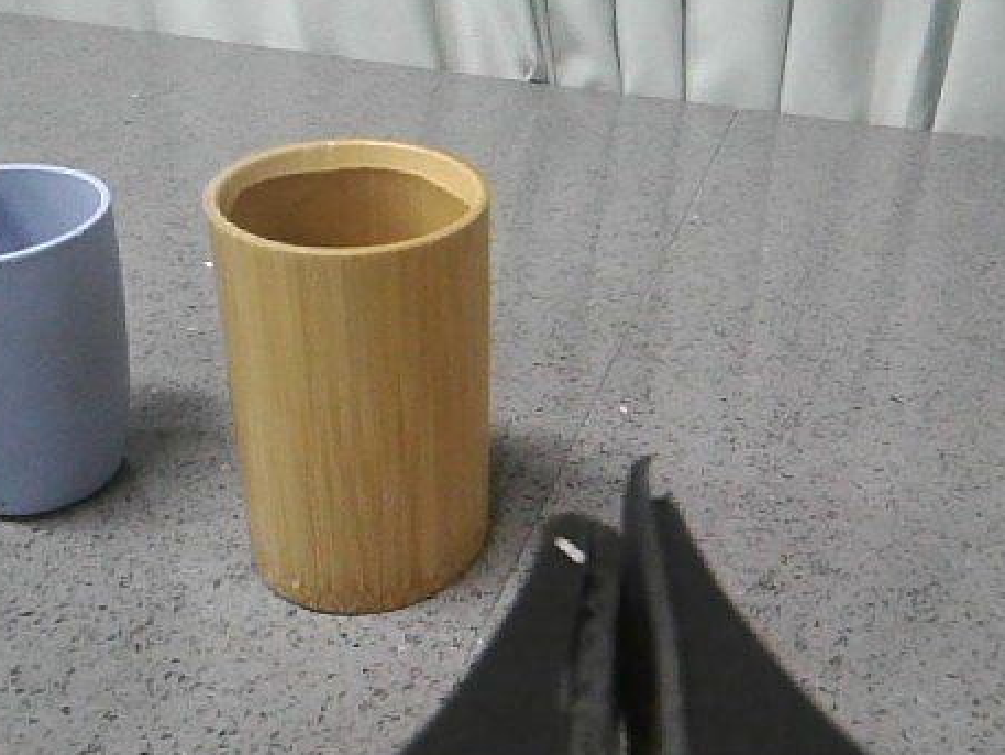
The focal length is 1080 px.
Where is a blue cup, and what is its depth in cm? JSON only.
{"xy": [14, 342], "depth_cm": 34.0}
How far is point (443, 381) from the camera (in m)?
0.320
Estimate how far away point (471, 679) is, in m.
0.081
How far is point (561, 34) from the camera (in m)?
0.807
